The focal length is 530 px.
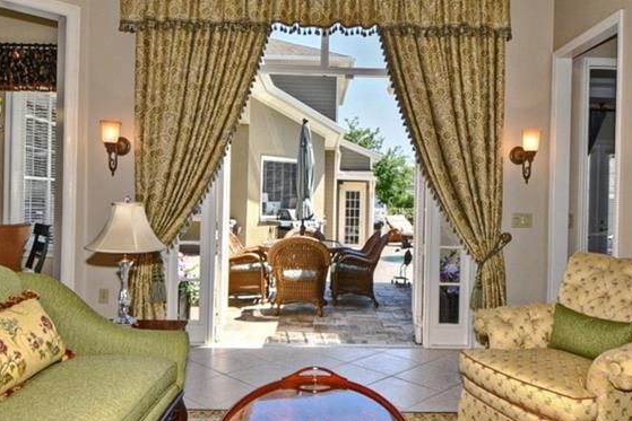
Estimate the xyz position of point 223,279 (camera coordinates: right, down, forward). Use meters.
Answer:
(-0.84, 0.63, 4.87)

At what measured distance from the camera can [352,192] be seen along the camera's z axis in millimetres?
12047

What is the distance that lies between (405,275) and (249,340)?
396 centimetres

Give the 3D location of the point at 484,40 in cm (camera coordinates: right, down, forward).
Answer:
(135, -136, 414)

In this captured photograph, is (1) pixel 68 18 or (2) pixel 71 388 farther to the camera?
(1) pixel 68 18

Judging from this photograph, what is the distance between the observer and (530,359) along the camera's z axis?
2.64m

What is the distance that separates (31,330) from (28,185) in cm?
464

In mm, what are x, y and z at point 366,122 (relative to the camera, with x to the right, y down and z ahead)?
(1447, -2460, 14615)

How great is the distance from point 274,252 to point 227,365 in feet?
5.25

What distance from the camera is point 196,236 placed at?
5.10 metres

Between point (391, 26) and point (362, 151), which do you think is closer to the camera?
point (391, 26)

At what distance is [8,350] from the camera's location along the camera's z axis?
2.07 m

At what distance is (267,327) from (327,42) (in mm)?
2860

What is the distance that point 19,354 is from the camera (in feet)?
6.94

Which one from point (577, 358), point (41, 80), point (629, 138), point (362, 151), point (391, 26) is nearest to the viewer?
point (577, 358)

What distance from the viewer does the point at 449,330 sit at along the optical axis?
15.3ft

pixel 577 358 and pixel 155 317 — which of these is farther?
pixel 155 317

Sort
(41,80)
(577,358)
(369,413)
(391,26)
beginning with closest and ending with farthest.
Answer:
1. (369,413)
2. (577,358)
3. (391,26)
4. (41,80)

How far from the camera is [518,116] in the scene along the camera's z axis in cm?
425

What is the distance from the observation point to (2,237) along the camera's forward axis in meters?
4.00

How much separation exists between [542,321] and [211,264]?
2738 mm

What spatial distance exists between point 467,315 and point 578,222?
53.3 inches

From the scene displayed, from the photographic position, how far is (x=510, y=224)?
427 centimetres
